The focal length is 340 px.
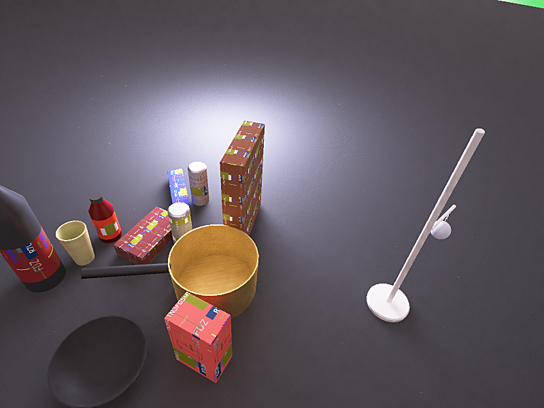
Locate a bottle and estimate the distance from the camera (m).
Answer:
[104,218], 0.862 m

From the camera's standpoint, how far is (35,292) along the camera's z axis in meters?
0.799

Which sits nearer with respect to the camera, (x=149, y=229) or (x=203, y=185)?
(x=149, y=229)

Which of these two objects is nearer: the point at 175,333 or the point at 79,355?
the point at 175,333

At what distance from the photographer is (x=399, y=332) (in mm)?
781

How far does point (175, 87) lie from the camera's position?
1.637 m

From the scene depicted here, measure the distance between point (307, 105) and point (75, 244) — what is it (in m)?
1.144

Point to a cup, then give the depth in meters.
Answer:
(77, 245), 0.806 meters

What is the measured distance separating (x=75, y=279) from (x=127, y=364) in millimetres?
274

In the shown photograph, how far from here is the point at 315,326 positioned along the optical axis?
781 millimetres

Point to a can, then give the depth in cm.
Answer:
[179, 219], 83.4 cm

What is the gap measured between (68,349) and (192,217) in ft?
1.468

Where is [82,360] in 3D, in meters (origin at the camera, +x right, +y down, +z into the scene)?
(-0.382, 0.315, 0.690)

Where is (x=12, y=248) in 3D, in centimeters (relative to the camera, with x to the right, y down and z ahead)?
(-52.8, 9.1, 69.5)

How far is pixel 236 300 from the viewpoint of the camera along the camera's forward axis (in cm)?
73.8

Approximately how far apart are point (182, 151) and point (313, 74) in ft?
3.174

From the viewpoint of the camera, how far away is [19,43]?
1.929m

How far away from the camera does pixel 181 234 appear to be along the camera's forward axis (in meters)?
0.869

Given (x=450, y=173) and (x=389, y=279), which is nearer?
(x=389, y=279)

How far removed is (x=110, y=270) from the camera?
69.8 centimetres
